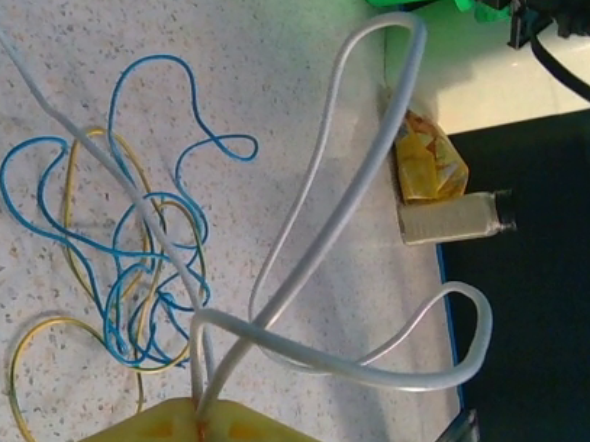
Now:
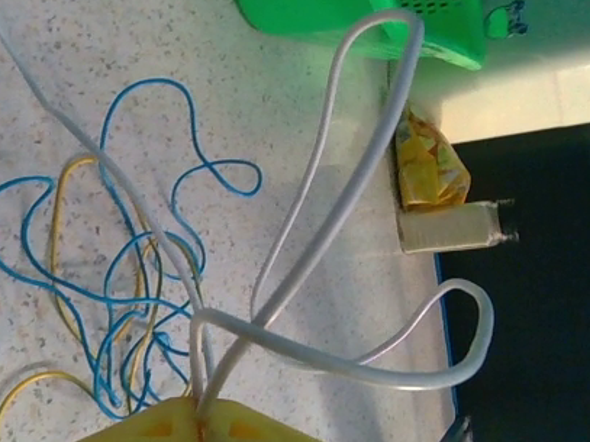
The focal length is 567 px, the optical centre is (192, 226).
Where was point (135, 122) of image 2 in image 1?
[141, 101]
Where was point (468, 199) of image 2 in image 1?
[467, 190]
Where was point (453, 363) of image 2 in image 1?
[456, 360]
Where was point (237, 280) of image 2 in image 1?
[238, 254]
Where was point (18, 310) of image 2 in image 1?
[34, 262]
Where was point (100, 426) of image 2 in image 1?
[109, 375]
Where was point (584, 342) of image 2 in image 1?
[587, 334]
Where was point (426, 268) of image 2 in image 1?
[428, 260]
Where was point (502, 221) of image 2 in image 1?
[500, 211]
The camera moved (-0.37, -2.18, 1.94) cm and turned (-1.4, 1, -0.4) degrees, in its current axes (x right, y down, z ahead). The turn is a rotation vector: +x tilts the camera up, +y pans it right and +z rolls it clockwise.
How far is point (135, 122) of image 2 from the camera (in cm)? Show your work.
Same point in image 1: (141, 101)
Lens distortion: small
With the camera's turn undone = (141, 101) rotated by (1.4, -1, 0.4) degrees = (132, 86)
Shift in y = 86 − 122 = -36 px
Pixels from centre = 86 − 226 = -140 px
Depth = (focal length × move down − pixels from centre × move ahead) ÷ shift = (567 × (-2.18) − (-140) × 1.94) ÷ (-36) = (-1236.06 − (-271.6)) ÷ (-36) = -964.46 ÷ (-36) = 26.8 cm
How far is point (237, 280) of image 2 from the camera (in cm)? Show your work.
Same point in image 1: (238, 254)
Lens distortion: small
With the camera's turn undone = (238, 254) rotated by (1.4, -1, 0.4) degrees = (228, 240)
Shift in y = 240 − 280 = -40 px
Pixels from centre = 240 − 226 = 14 px
Depth = (focal length × move down − pixels from centre × move ahead) ÷ shift = (567 × (-2.18) − 14 × 1.94) ÷ (-40) = (-1236.06 − 27.16) ÷ (-40) = -1263.22 ÷ (-40) = 31.6 cm
